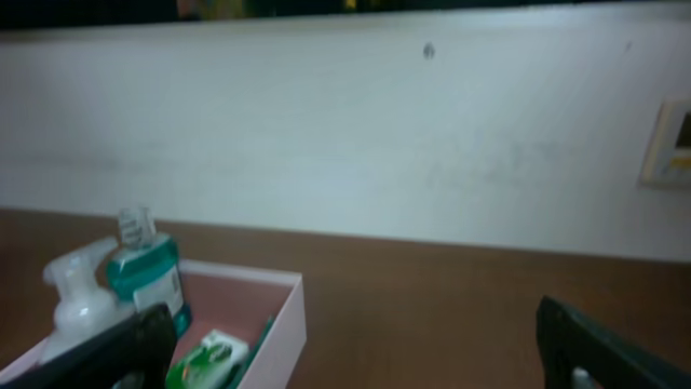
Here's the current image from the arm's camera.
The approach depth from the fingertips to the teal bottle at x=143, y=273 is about 23 centimetres.
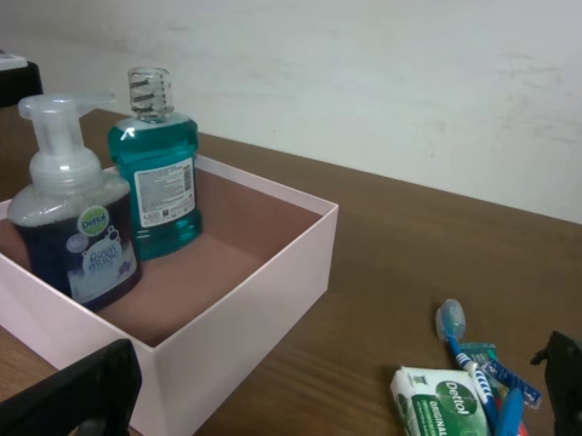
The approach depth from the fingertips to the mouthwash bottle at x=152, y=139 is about 25 centimetres.
